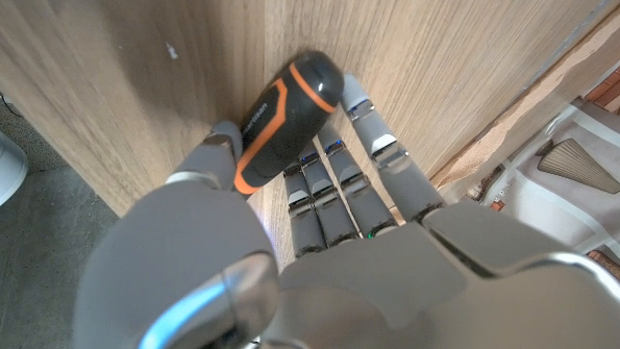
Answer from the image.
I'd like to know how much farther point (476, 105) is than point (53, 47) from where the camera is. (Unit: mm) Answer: Around 195 millimetres
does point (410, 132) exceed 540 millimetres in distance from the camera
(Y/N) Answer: N
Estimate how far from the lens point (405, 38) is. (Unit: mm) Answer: Around 161 millimetres
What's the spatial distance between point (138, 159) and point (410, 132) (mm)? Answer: Around 251 millimetres
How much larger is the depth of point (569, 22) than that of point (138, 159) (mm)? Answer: Around 98 millimetres
